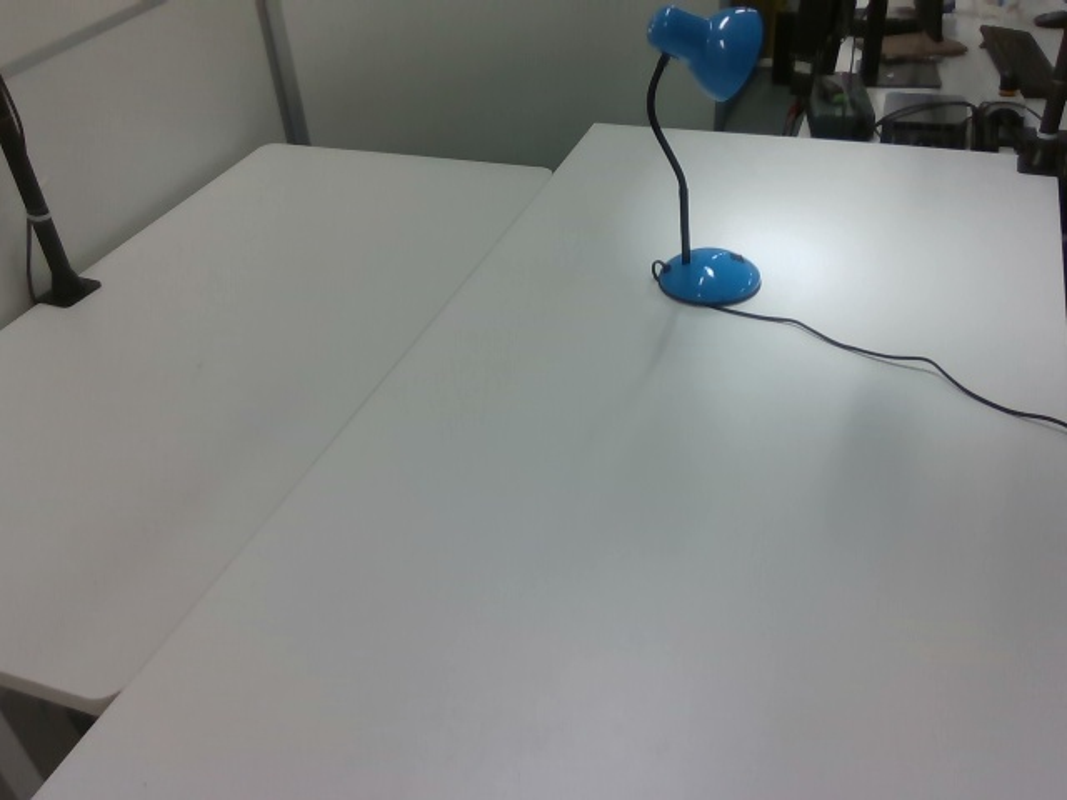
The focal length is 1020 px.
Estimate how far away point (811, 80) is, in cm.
103.9
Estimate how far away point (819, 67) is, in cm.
111.9
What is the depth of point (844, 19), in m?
1.064
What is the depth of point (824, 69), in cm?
111.7
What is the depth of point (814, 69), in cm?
103.2
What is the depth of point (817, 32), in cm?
99.2
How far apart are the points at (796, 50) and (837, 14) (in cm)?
6.0
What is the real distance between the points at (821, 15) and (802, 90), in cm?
7.9
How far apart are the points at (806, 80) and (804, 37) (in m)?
0.042
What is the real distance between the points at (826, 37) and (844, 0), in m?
0.041
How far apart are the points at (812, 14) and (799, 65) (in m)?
0.056
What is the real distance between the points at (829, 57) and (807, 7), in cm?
13.3
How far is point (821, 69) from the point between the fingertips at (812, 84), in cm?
4.4
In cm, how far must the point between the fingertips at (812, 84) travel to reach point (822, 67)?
4.4
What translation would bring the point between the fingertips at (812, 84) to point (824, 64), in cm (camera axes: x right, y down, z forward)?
2.0, -3.0, 2.6
